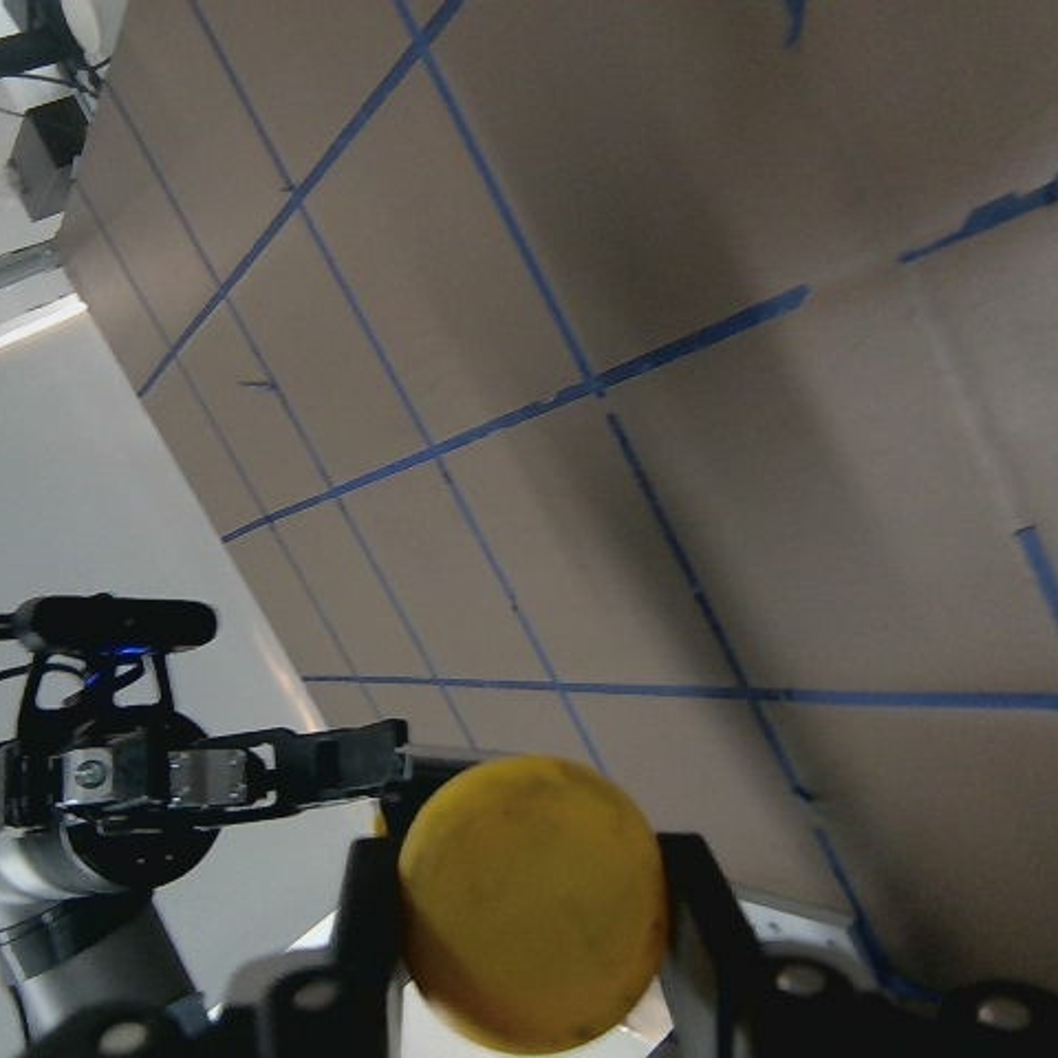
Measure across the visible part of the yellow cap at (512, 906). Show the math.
Real span ≈ 3.6 cm
Endpoints: (405, 915), (667, 895)
Apparent span = √((667 − 405)² + (915 − 895)²) = 263 px
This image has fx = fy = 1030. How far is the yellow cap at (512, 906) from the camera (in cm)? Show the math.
Depth = focal length × real span ÷ apparent span = 1030 × 3.6 ÷ 263 = 14.1 cm
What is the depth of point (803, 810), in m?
0.723
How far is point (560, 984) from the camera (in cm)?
13.4
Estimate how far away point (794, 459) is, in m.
0.568
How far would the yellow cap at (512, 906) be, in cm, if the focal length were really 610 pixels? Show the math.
Depth = focal length × real span ÷ apparent span = 610 × 3.6 ÷ 263 = 8.3 cm
